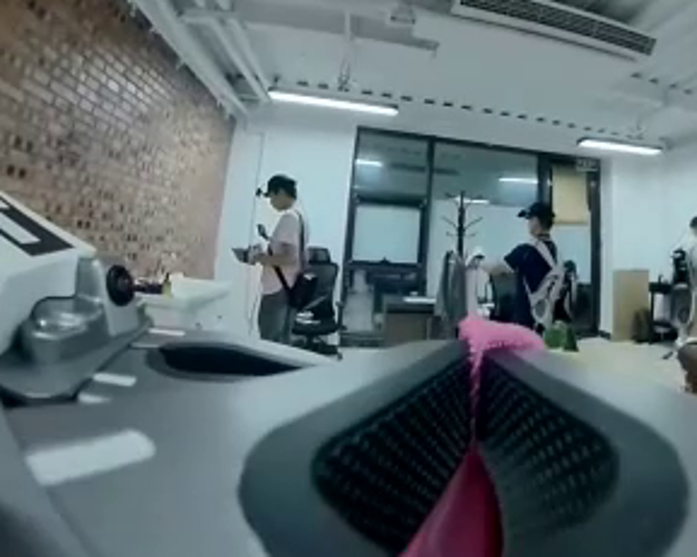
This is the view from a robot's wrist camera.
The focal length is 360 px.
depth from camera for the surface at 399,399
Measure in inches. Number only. 3.6
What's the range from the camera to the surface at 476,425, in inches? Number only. 4.6
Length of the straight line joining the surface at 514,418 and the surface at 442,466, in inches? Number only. 1.0
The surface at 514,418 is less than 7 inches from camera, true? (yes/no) yes
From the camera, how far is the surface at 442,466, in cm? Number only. 10.9
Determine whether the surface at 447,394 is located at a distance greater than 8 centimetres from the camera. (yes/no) yes
